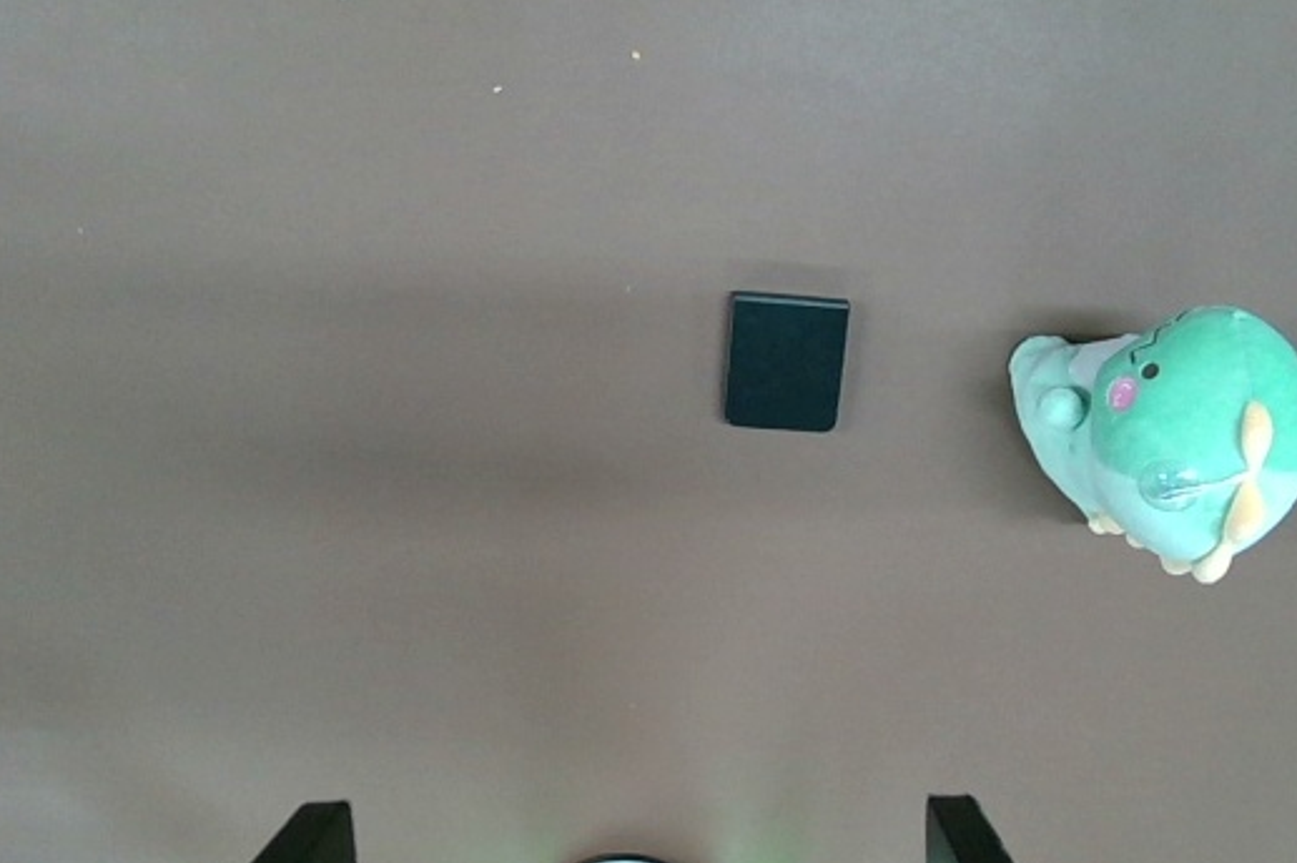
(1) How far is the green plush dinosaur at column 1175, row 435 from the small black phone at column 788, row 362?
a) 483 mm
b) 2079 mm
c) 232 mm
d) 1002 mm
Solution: c
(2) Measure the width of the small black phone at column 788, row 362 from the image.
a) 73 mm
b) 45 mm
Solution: a
